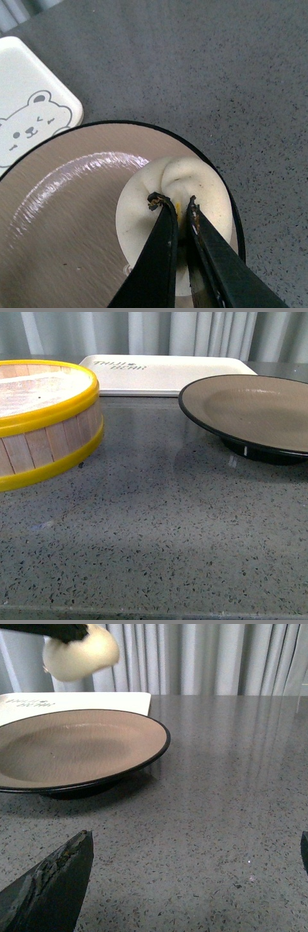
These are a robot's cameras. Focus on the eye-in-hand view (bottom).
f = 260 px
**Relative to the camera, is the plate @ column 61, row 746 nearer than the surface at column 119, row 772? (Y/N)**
N

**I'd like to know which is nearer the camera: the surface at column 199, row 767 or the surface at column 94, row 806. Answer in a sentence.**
When the surface at column 199, row 767 and the surface at column 94, row 806 are compared by distance to the camera, the closer is the surface at column 94, row 806.

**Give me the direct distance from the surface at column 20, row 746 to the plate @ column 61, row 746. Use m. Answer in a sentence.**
From the surface at column 20, row 746 to the plate @ column 61, row 746 it is 0.050 m.

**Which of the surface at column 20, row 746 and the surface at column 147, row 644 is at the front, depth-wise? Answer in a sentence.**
Checking the surface at column 20, row 746 against the surface at column 147, row 644, the one with less depth is the surface at column 20, row 746.

